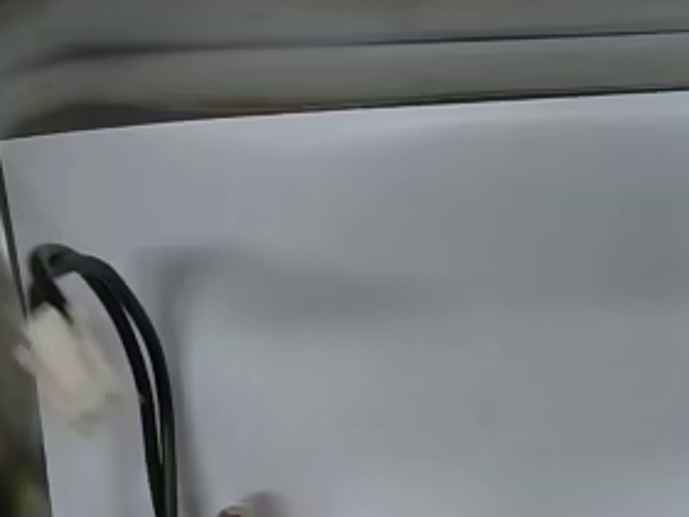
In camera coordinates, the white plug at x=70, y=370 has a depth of 11 cm.
